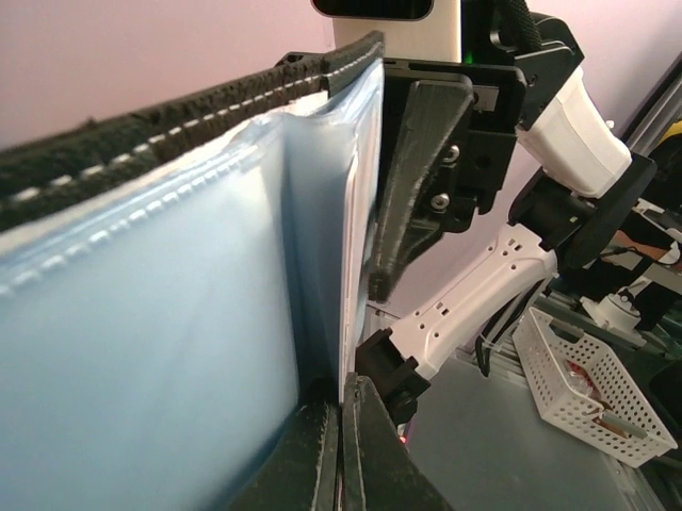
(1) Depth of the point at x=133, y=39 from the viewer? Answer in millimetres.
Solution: 644 mm
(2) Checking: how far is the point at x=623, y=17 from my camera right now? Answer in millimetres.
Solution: 588 mm
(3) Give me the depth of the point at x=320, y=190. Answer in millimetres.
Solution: 81 mm
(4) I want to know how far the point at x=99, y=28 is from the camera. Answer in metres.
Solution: 0.641 m
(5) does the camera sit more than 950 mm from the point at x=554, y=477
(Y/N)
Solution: N
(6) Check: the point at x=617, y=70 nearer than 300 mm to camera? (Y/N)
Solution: N
